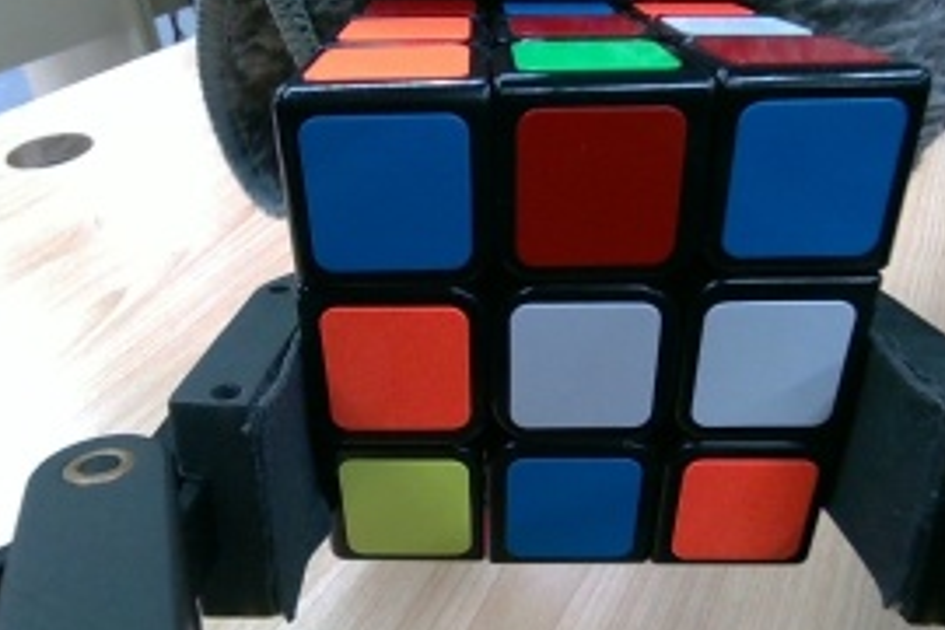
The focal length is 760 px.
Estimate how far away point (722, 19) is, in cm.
9.1
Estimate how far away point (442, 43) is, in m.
0.080
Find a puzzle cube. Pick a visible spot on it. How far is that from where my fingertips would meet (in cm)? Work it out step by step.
Where the fingertips would meet: pixel (546, 358), depth ~ 11.4 cm
Puzzle cube: pixel (586, 309), depth ~ 7.9 cm
Forward = object depth - fingertip depth = 7.9 - 11.4 = -3.5 cm
Right of the fingertips ~ 0.1 cm
Down from the fingertips ~ -0.7 cm
Straight-line distance = sqrt(forward**2 + right**2 + down**2) = sqrt((-3.5)**2 + 0.1**2 + (-0.7)**2) = 3.6 cm
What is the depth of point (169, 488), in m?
0.067
